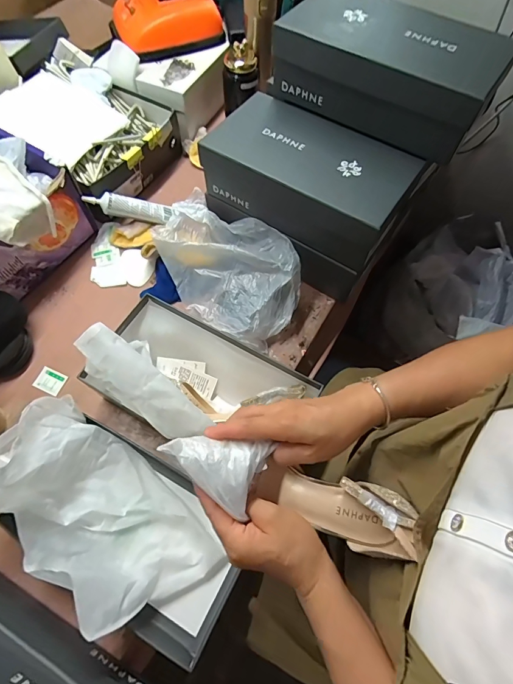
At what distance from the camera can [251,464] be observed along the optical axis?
1.111 ft

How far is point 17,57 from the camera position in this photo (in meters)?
0.878

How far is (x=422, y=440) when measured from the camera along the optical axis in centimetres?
32.7

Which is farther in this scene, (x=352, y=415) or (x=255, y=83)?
(x=255, y=83)

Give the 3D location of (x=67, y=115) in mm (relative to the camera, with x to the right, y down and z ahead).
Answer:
(-386, -462, 738)

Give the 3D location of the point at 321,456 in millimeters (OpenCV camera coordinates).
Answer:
(62, 108, 347)

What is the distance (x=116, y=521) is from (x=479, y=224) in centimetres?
96.3

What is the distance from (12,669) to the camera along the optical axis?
344mm

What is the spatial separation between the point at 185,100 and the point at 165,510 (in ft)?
2.472

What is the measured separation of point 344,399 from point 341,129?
1.388 ft

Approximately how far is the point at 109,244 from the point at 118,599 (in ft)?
1.834

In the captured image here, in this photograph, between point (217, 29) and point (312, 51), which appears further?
point (217, 29)

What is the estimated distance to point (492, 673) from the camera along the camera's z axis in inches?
7.47

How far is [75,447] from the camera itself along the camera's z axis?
0.465 metres

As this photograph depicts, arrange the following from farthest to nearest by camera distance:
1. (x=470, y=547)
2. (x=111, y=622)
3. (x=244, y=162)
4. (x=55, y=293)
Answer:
(x=55, y=293)
(x=244, y=162)
(x=111, y=622)
(x=470, y=547)

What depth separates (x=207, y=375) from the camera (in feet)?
1.848

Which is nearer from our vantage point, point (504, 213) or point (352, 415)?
point (352, 415)

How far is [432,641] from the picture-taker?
0.744 feet

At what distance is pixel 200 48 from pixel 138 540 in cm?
95.2

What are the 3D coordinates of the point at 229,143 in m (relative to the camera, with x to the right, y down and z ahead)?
(-0.039, -0.292, 0.531)

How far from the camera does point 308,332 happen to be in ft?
2.021

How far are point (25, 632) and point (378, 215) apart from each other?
621 millimetres

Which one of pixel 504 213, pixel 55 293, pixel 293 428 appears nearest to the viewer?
pixel 293 428
